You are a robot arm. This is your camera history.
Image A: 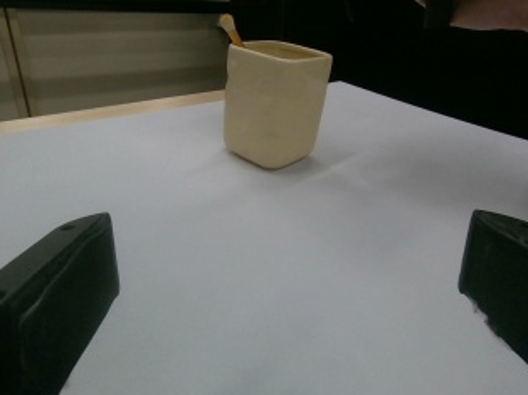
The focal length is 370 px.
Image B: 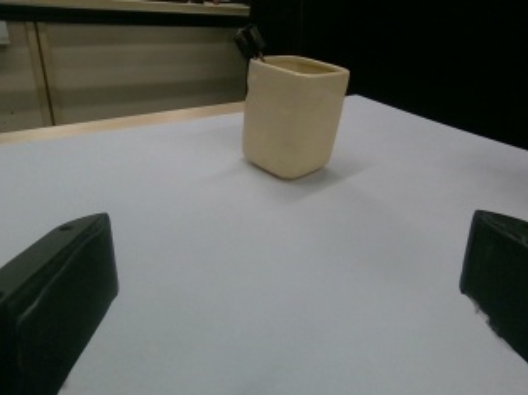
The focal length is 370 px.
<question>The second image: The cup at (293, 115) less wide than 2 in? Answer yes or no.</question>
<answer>no</answer>
